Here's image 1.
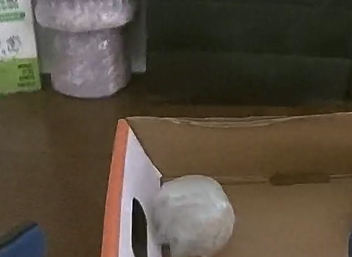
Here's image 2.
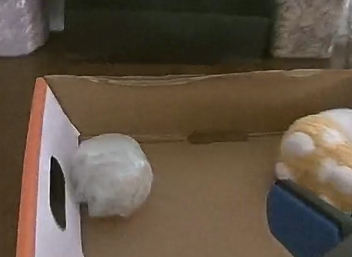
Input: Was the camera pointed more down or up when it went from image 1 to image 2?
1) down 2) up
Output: 1
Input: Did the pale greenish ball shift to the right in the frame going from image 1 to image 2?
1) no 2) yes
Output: 1
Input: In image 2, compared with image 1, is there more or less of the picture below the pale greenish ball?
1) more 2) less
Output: 1
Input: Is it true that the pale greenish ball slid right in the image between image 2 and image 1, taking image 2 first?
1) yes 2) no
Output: 1
